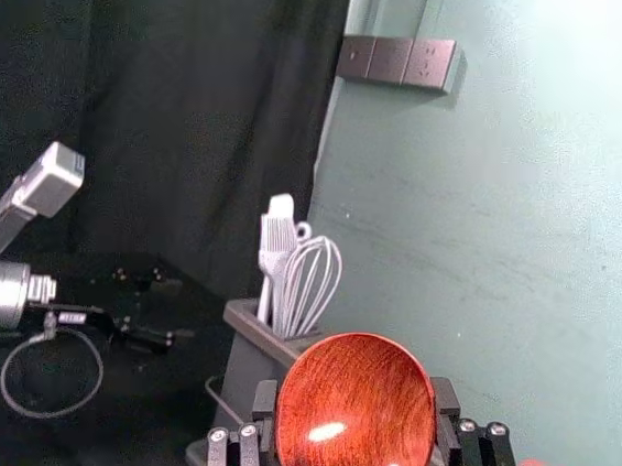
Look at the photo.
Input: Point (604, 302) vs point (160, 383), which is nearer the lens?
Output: point (160, 383)
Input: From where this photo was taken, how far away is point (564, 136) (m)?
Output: 0.699m
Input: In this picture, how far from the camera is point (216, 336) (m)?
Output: 0.656m
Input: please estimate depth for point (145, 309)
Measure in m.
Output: 0.446m
